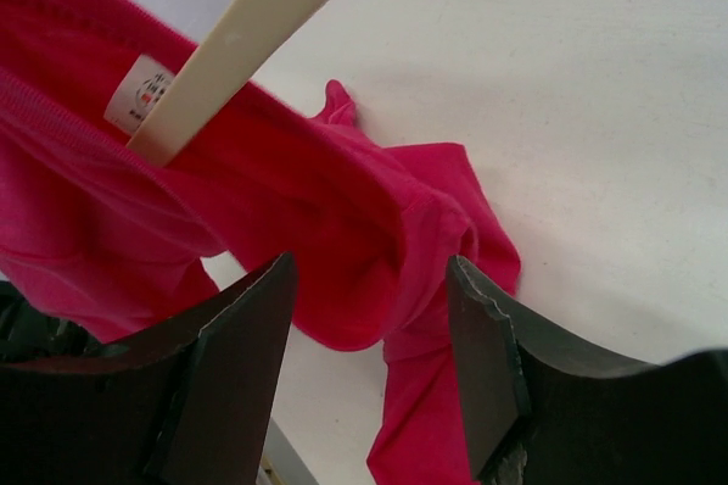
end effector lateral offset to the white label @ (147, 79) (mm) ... 74 to the left
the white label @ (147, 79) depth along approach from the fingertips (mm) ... 51
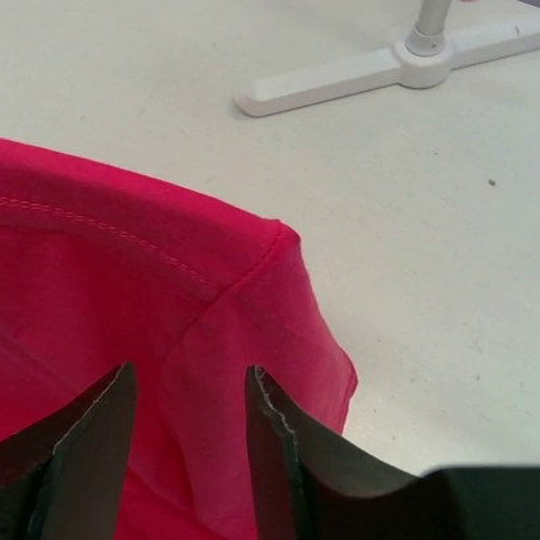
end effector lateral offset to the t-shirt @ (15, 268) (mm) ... 49 to the left
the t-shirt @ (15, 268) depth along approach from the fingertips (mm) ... 20
